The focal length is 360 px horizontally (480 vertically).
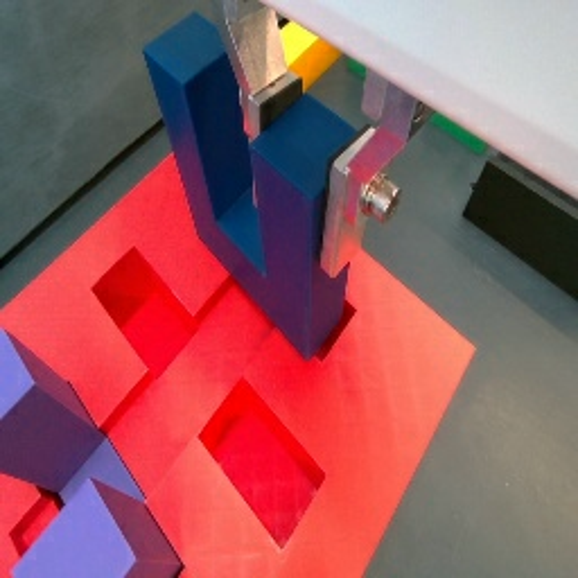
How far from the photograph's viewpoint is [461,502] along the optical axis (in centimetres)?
21.9

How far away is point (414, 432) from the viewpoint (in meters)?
0.184

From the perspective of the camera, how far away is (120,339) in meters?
0.209

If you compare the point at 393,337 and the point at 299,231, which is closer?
the point at 299,231

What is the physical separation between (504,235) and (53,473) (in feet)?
1.095

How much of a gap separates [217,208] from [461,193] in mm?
234

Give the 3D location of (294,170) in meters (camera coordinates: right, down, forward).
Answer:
(0.004, -0.032, 0.123)

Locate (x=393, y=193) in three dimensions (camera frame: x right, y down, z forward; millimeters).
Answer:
(36, -24, 113)

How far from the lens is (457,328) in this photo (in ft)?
0.871

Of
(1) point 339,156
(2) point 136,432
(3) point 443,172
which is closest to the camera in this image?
(1) point 339,156

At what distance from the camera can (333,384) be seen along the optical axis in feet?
0.642

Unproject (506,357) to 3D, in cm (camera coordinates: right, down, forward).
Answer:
(16.4, 3.6, 25.5)

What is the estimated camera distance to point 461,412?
0.791ft

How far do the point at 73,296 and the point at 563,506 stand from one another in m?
0.320

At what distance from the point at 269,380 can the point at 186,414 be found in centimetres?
5.0

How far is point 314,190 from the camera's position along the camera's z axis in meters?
0.119

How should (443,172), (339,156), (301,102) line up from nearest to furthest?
(339,156), (301,102), (443,172)

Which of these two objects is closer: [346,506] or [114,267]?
[346,506]

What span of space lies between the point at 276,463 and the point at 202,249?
0.114 meters

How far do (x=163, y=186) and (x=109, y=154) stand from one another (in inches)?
4.62

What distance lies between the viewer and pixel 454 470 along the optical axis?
0.743 feet

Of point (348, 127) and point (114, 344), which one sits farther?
point (114, 344)

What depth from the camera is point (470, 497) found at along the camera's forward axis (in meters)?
0.220
